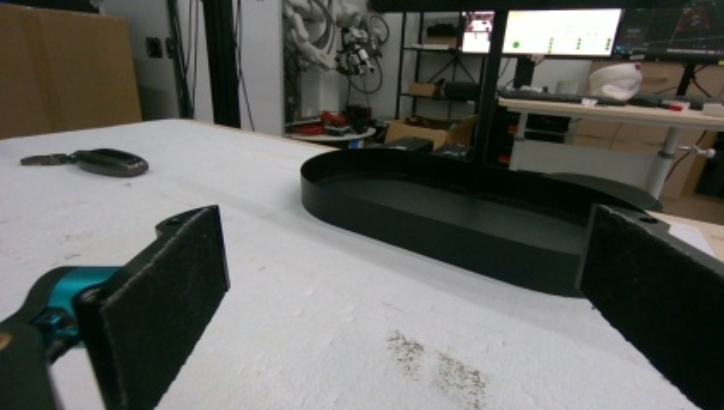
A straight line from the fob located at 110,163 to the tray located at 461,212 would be 364 millimetres long.
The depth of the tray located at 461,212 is 342 millimetres.
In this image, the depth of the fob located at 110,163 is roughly 388 millimetres.
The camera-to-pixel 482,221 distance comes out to 327 millimetres.
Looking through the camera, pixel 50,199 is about 333 millimetres away.
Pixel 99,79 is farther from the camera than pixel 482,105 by 1352 millimetres.
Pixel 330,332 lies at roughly 190 millimetres from the camera.
